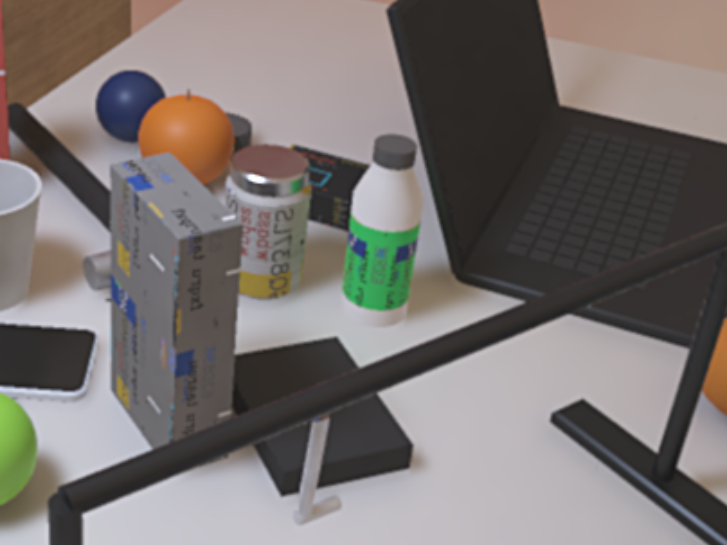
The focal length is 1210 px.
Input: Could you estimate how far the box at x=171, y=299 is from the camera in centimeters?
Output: 68.1 centimetres
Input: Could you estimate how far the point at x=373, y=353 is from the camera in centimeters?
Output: 87.8 centimetres
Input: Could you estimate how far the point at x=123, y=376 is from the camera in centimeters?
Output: 78.0 centimetres
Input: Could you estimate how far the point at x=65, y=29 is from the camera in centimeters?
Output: 145.0 centimetres
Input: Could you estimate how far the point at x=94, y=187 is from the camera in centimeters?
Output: 98.2 centimetres
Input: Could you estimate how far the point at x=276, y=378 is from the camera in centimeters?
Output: 80.6 centimetres
